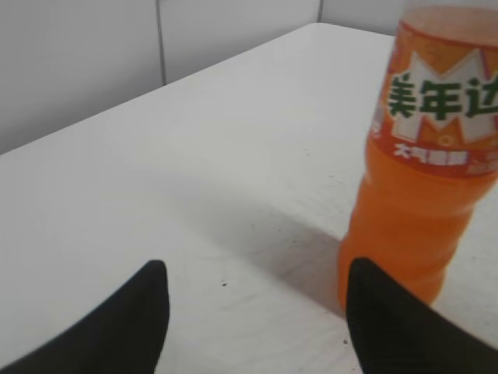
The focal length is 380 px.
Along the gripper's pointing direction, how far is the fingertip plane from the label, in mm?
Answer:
44 millimeters.
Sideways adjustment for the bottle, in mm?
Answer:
Right by 68 millimeters.
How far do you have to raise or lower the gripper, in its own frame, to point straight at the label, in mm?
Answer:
Up by 44 millimeters.
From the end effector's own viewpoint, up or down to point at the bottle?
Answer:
Up.
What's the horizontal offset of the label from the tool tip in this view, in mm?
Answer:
Right by 67 millimeters.
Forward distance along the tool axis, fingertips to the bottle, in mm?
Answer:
45 millimeters.
